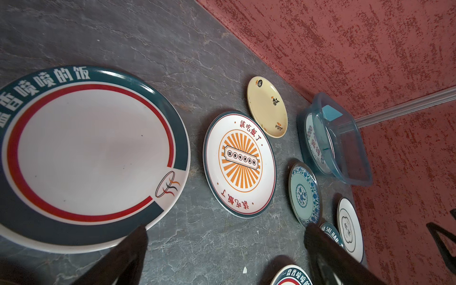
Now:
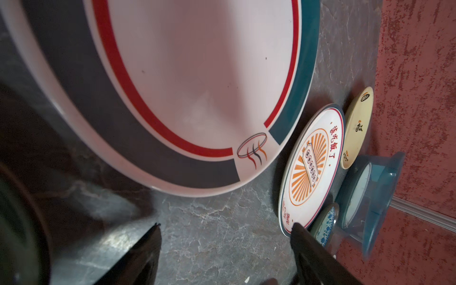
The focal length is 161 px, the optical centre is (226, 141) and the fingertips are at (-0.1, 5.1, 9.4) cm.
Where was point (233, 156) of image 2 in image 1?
[153, 199]
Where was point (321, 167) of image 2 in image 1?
[255, 150]
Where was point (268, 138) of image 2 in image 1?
[175, 172]
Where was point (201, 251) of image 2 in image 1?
[176, 270]
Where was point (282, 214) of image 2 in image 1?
[232, 206]
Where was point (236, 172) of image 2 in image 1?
[160, 207]
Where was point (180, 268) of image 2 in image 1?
out of view
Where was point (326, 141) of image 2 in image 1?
[244, 133]
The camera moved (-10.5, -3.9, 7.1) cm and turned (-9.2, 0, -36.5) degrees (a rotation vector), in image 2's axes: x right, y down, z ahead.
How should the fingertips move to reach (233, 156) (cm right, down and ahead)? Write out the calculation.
Same point in image 1: (153, 199)
Lens distortion: small
With the camera's turn undone = (153, 199) rotated by (9.2, 0, 36.5) degrees = (142, 120)
Parallax in x = 142 - 233 = -91 px
Pixels from centre = 142 - 226 = -84 px
Depth = (focal length · move right - pixels from centre · move ahead) / parallax = (161 · (-10.5) - (-84) · 7.1) / (-91) = (-1690.5 - (-596.4)) / (-91) = -1094.1 / (-91) = 12.0 cm
Right of the camera = (x - centre x) · depth / focal length = (233 - 226) · 12.0 / 161 = 0.5 cm
Down from the camera = (y - centre y) · depth / focal length = (156 - 141) · 12.0 / 161 = 1.1 cm
Offset = (right, down, depth) - fingertips = (0.5, 1.1, 12.0) - (-0.1, 5.1, 9.4) = (0.6, -4.0, 2.6) cm
Between the fingers? no
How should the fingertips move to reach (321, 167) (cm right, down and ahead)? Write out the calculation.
Same point in image 1: (255, 150)
Lens distortion: small
With the camera's turn undone = (255, 150) rotated by (9.2, 0, 36.5) degrees = (252, 141)
Parallax in x = 252 - 321 = -69 px
Pixels from centre = 252 - 226 = 26 px
Depth = (focal length · move right - pixels from centre · move ahead) / parallax = (161 · (-10.5) - 26 · 7.1) / (-69) = (-1690.5 - 184.6) / (-69) = -1875.1 / (-69) = 27.2 cm
Right of the camera ≈ 16.2 cm
Down from the camera ≈ 4.1 cm
Offset = (right, down, depth) - fingertips = (16.2, 4.1, 27.2) - (-0.1, 5.1, 9.4) = (16.3, -1.0, 17.8) cm
Between the fingers? no
